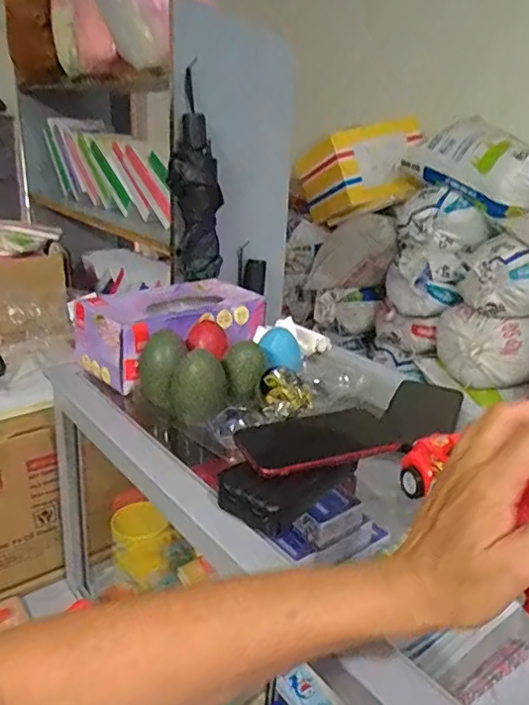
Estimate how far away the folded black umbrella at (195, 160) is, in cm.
84.0
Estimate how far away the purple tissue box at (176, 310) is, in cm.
76.6
